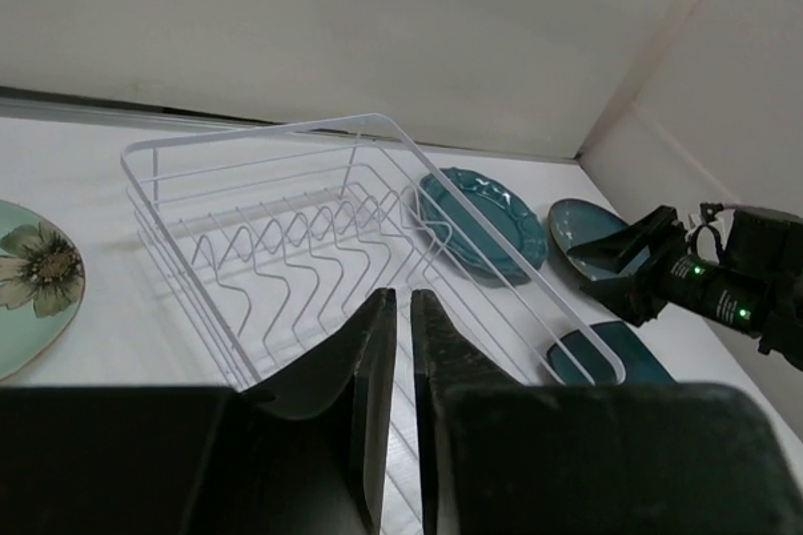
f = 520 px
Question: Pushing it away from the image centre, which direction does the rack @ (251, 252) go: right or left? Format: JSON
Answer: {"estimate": "left"}

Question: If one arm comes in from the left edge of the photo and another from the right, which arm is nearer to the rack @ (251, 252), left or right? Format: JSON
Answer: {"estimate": "left"}

